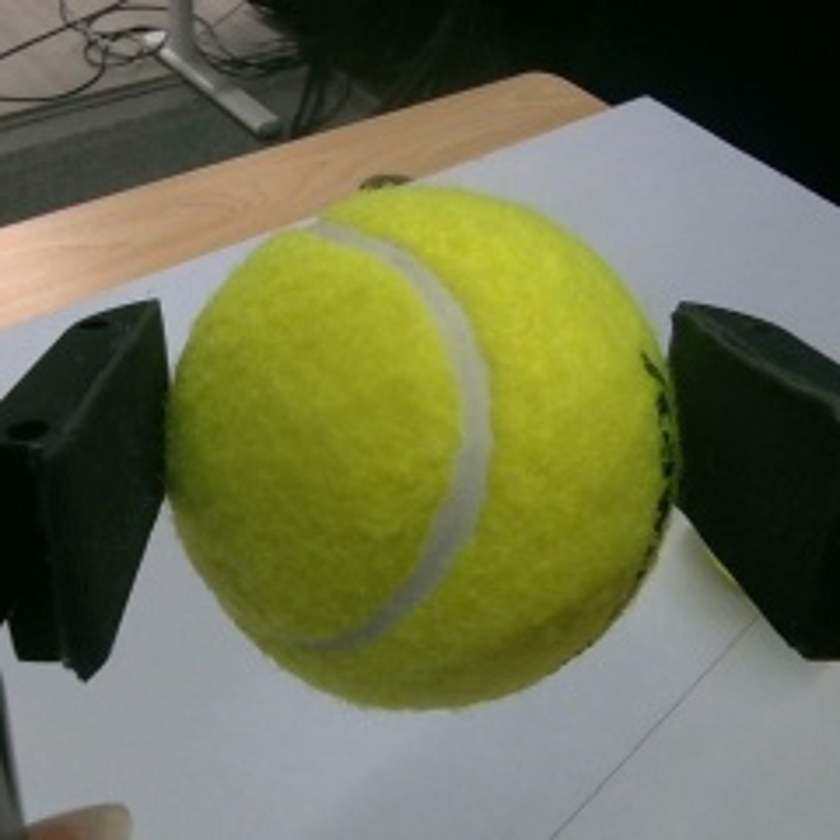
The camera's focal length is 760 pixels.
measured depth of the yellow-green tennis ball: 8.0 cm
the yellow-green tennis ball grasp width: 6.4 cm
